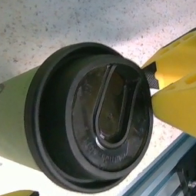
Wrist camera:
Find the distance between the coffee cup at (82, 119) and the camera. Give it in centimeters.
~15.5 centimeters
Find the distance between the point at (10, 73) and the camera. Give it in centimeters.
~26.2 centimeters
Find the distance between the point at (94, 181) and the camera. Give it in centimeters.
~16.9 centimeters
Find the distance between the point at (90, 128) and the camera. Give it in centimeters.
~15.7 centimeters
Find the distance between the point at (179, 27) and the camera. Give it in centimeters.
~45.0 centimeters
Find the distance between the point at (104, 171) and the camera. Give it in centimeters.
~16.0 centimeters
